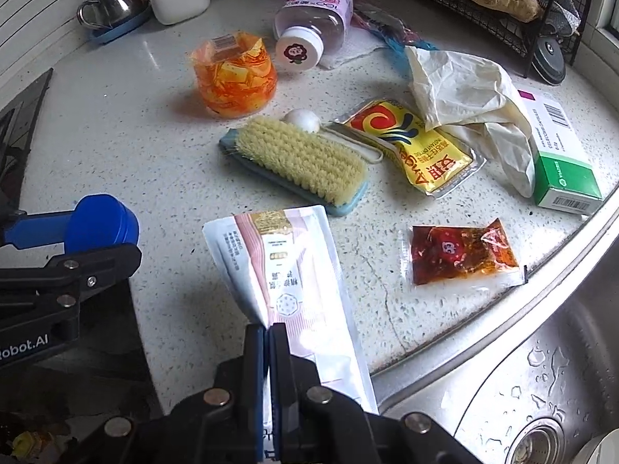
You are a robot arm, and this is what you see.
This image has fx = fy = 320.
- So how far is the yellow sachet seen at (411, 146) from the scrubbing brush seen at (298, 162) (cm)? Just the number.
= 8.3
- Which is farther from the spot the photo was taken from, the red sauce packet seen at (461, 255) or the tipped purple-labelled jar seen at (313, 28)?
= tipped purple-labelled jar
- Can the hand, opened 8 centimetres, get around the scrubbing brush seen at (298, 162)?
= Yep
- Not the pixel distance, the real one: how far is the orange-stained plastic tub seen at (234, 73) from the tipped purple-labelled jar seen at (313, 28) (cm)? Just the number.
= 9.1
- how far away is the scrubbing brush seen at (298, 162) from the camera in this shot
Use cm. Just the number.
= 18.7
